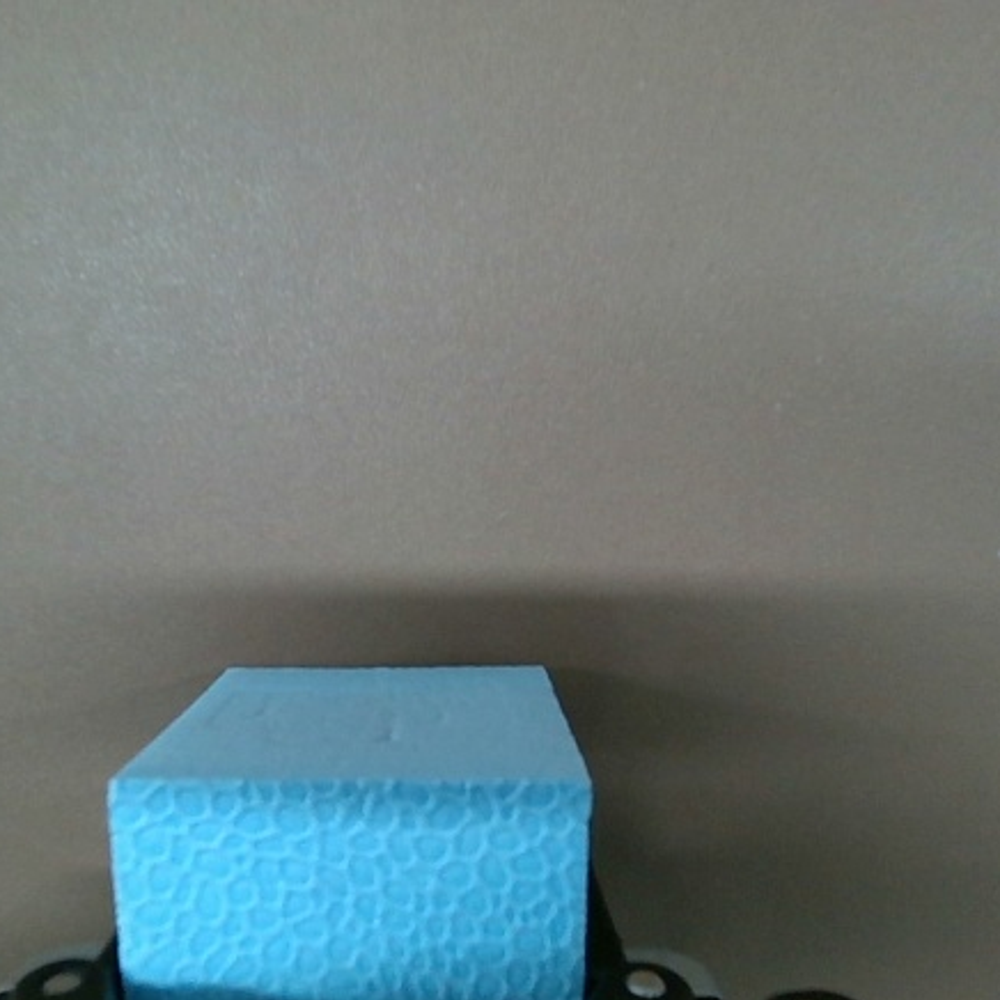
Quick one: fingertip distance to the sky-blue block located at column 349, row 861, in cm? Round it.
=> It's 6 centimeters.
